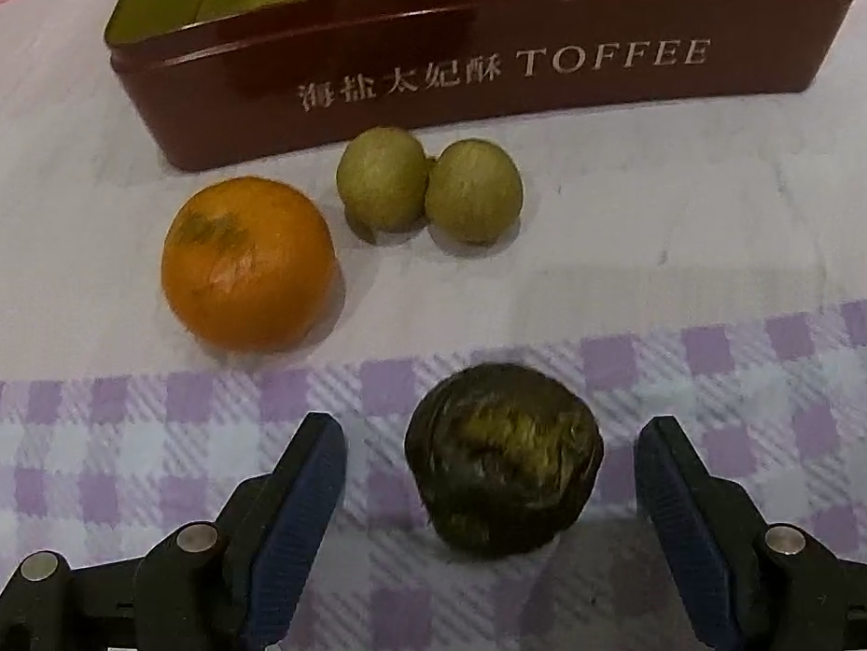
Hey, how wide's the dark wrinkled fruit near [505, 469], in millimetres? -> 37 millimetres.
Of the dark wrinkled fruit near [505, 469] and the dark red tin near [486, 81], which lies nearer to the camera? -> The dark wrinkled fruit.
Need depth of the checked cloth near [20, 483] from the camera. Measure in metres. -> 0.113 metres.
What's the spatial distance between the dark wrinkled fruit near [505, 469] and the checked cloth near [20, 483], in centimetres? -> 13.5 centimetres.
